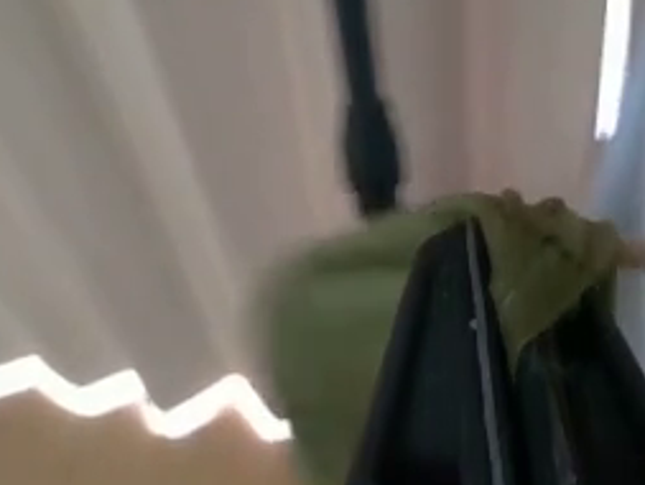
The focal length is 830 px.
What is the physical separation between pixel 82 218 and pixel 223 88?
1.048 feet

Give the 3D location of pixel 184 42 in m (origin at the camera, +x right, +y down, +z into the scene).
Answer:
(-0.122, -0.181, 0.779)

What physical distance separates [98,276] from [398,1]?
0.629 metres

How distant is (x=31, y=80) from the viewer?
87.1cm

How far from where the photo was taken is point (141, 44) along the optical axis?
2.609ft

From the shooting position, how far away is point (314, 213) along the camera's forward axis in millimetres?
929

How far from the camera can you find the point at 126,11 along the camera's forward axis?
0.765 meters

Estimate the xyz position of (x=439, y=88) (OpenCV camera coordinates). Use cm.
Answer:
(10.5, -13.7, 73.6)

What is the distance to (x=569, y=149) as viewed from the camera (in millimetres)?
751

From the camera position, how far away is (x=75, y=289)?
1.170 metres

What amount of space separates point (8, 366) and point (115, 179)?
0.597 meters

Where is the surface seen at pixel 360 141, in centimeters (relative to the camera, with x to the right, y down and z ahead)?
(2.0, -5.0, 41.6)

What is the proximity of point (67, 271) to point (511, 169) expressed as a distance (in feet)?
2.067

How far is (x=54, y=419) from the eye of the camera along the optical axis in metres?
1.384

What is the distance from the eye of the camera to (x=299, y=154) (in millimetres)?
861

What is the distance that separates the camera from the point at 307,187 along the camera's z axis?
2.954ft
